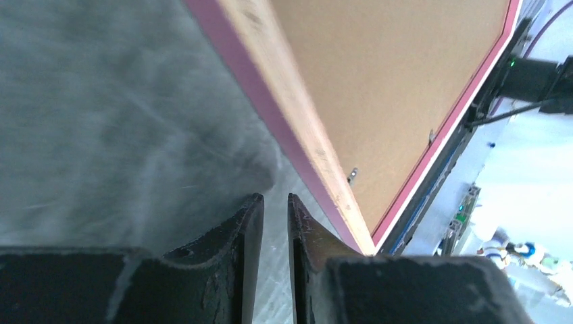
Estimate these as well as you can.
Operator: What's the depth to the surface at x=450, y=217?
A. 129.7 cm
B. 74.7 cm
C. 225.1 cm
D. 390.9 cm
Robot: B
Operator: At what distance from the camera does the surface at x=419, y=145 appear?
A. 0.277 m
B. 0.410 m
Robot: A
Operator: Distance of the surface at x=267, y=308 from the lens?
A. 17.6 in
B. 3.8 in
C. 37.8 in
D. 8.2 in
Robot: D
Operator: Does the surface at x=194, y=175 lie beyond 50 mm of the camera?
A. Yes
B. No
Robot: A
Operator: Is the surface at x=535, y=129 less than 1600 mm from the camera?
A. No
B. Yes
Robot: B
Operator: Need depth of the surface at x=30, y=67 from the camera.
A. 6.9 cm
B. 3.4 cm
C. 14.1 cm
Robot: A
